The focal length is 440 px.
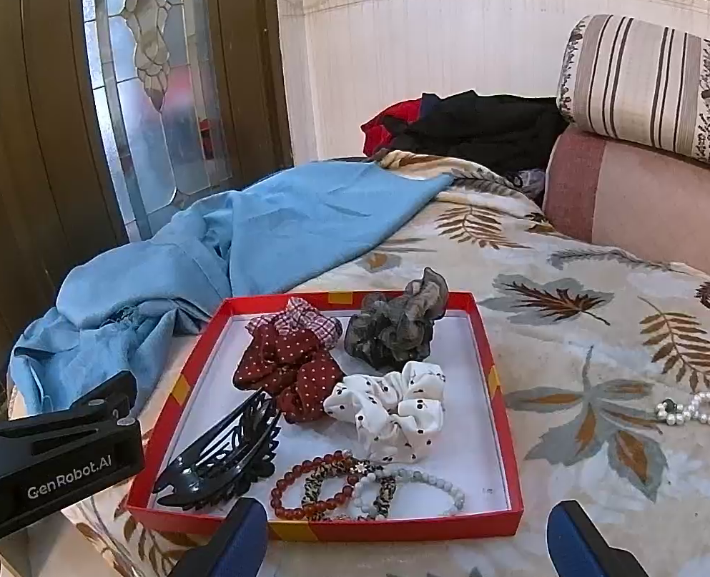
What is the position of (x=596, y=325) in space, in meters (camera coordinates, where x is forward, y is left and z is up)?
(0.418, -0.256, -0.030)

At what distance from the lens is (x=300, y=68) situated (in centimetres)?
128.8

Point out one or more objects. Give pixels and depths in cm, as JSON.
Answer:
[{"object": "blue cloth", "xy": [215, 259], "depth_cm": 55.6}, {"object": "red tray", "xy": [505, 452], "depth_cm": 27.0}]

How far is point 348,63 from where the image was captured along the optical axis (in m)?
1.212

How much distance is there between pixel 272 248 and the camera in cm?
59.9

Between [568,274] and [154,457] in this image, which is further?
[568,274]

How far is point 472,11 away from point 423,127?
1.173ft

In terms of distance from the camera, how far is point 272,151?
134.6 centimetres

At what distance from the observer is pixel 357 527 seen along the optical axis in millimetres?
225

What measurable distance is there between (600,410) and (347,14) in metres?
1.256

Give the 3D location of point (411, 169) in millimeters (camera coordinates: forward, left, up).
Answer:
(876, -109, 248)

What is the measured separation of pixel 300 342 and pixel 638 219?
0.592 metres

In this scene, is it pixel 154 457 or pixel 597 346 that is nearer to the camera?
pixel 154 457

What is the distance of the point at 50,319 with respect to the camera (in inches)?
21.87

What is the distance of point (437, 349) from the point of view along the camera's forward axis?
0.403m

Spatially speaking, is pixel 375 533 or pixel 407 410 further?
pixel 407 410

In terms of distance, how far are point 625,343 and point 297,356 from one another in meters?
0.326

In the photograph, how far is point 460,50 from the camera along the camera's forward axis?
977 mm
